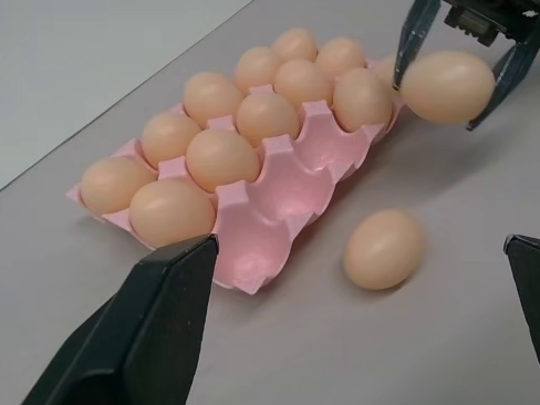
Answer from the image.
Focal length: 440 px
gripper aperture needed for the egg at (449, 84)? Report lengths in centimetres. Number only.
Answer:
4.8
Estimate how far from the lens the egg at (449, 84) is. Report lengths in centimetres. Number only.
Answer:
22.2
